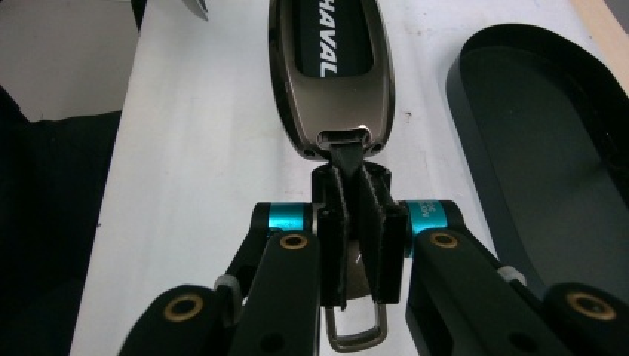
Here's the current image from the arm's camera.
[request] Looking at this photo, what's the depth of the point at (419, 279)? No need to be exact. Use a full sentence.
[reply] The point at (419, 279) sits 7 centimetres from the camera.
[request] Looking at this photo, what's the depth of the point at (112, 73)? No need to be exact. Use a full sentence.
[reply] The point at (112, 73) sits 113 centimetres from the camera.
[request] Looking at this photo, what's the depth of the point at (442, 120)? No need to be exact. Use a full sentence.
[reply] The point at (442, 120) sits 30 centimetres from the camera.
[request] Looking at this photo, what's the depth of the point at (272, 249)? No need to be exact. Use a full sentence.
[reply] The point at (272, 249) sits 7 centimetres from the camera.
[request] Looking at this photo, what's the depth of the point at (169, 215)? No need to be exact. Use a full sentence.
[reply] The point at (169, 215) sits 24 centimetres from the camera.
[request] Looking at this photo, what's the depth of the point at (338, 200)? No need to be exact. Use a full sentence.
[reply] The point at (338, 200) sits 9 centimetres from the camera.
